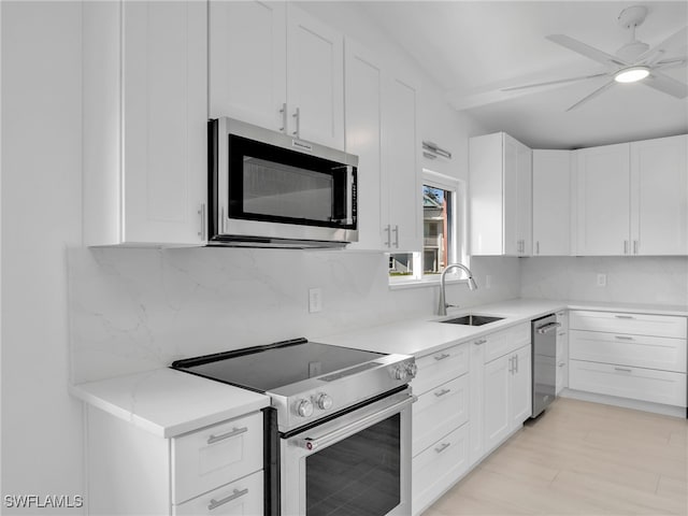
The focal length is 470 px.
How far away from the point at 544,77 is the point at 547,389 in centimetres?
239

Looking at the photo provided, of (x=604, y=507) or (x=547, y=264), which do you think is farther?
(x=547, y=264)

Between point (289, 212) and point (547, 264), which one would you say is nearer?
point (289, 212)

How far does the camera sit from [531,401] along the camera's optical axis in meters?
3.51

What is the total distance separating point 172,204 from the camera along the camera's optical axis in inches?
58.1

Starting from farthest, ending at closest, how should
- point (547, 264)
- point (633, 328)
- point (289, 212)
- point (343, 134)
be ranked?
point (547, 264), point (633, 328), point (343, 134), point (289, 212)

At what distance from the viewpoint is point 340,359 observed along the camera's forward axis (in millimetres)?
1970

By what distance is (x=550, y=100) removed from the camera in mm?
3848

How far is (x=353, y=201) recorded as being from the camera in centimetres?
205

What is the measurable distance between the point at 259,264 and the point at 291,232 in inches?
19.4

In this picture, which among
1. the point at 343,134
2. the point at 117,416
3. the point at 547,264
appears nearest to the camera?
the point at 117,416

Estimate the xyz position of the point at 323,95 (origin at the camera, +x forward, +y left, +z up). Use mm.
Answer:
(2043, 92, 712)

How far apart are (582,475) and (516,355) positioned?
81 cm

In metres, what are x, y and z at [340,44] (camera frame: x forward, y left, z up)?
(2.16, 0.02, 0.99)

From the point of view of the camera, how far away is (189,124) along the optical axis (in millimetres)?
1525

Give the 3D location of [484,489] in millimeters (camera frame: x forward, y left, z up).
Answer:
(2582, -775, -1281)

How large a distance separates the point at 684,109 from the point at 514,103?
1.33 metres

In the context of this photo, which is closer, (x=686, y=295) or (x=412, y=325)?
(x=412, y=325)

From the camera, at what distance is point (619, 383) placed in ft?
13.1

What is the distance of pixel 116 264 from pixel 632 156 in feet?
14.3

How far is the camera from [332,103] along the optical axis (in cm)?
209

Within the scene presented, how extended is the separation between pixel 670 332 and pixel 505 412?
1756mm

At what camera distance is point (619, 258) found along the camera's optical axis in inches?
180
